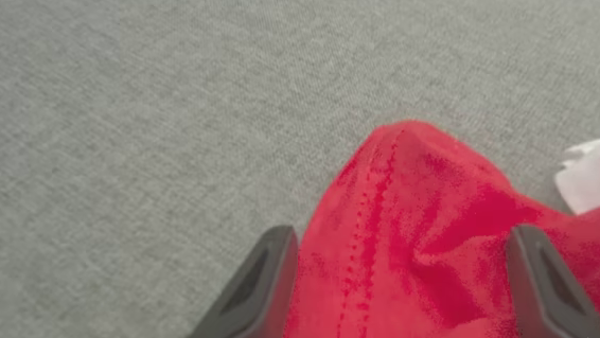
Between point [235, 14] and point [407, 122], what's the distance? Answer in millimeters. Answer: 75
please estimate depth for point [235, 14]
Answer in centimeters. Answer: 17.1
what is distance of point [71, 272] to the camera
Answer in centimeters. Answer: 11.2
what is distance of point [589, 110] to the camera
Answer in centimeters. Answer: 13.4
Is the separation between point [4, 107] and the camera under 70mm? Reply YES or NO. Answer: NO
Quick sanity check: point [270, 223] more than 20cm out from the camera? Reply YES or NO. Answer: NO
